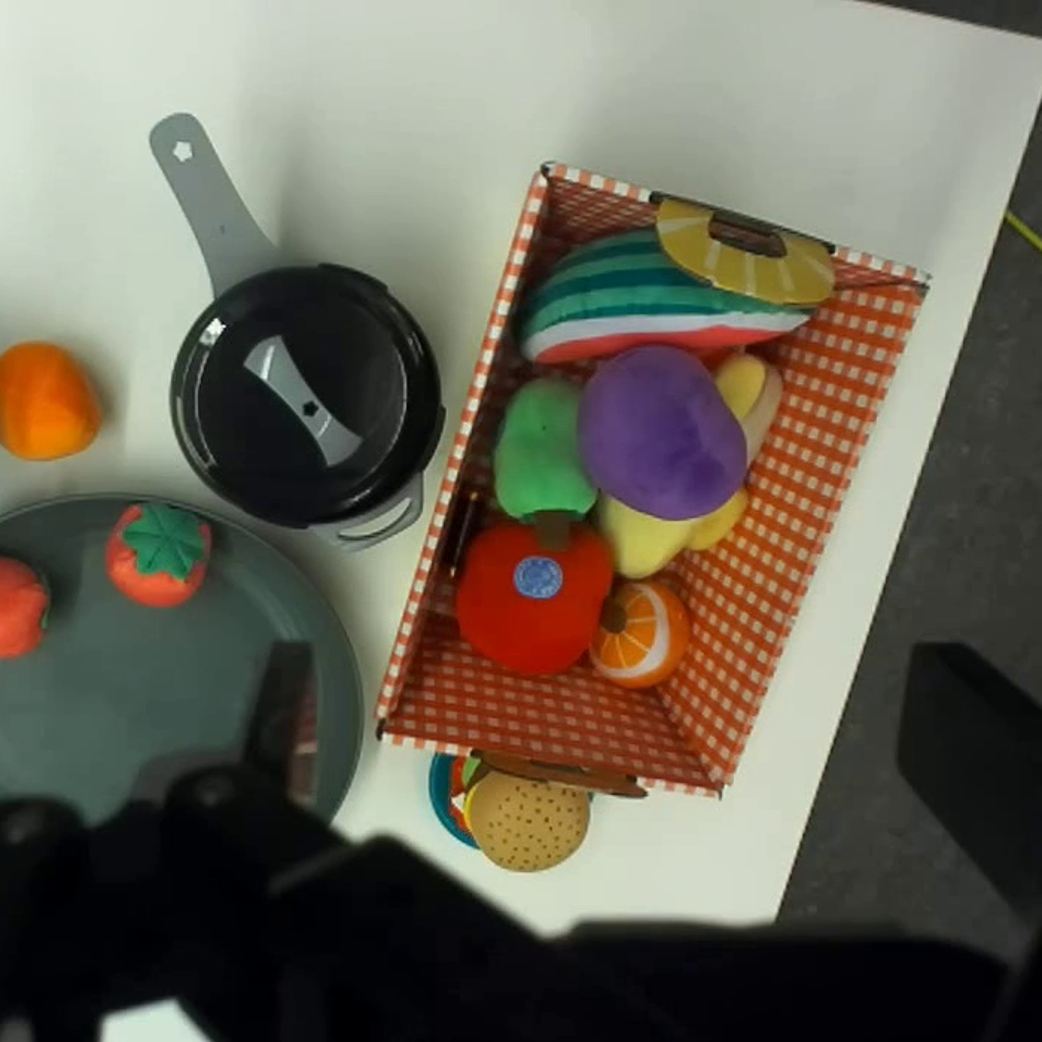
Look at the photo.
If the wrist turned the camera away from the red plush strawberry located at (160, 538), would it be turning right or left?
right

Would the shallow dark-grey round pan located at (40, 724) survive a crop that discards the right half of the image?
yes

If something struck the red plush strawberry located at (160, 538) on its left as seen in the photo, would the red plush strawberry located at (160, 538) move toward the middle or the edge of the frame?
the middle

